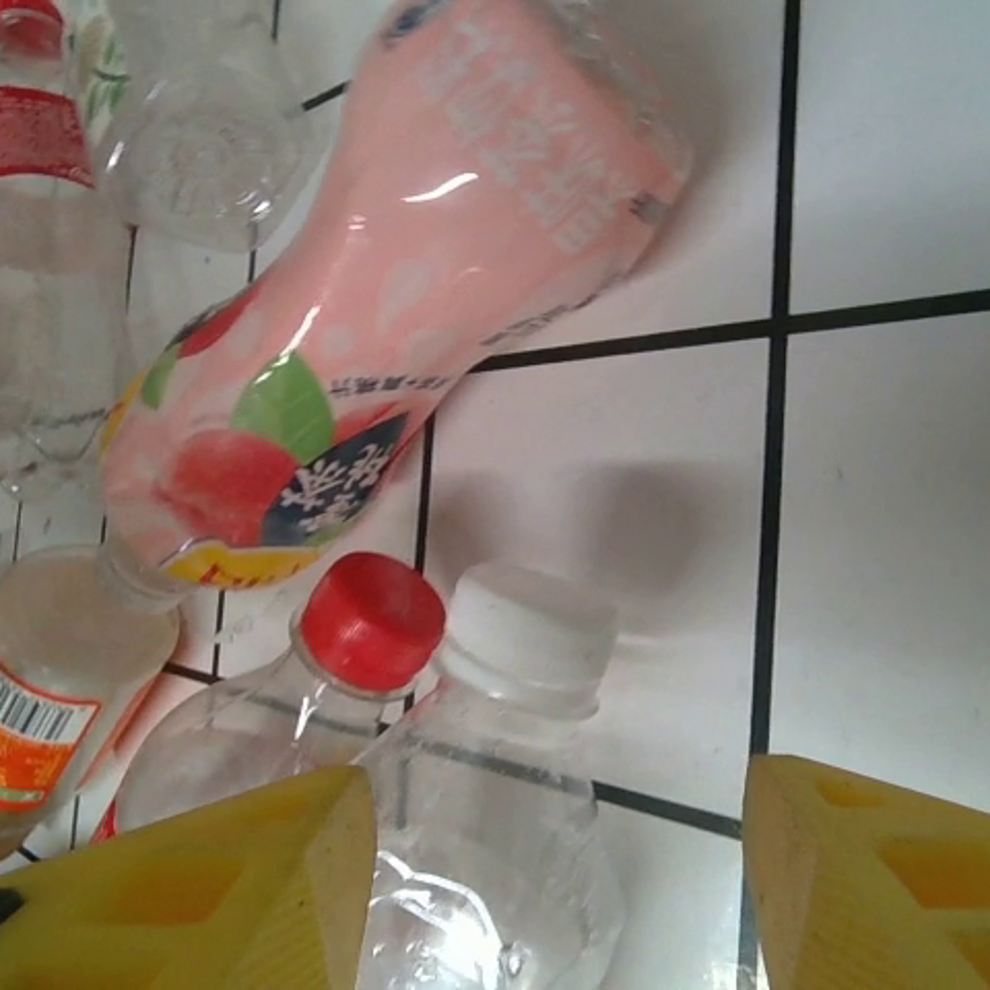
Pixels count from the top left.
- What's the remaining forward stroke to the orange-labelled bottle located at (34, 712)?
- 13.1 centimetres
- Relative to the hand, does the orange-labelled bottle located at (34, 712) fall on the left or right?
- left
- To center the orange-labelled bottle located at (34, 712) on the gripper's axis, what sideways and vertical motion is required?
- left by 16.3 centimetres, then down by 10.1 centimetres
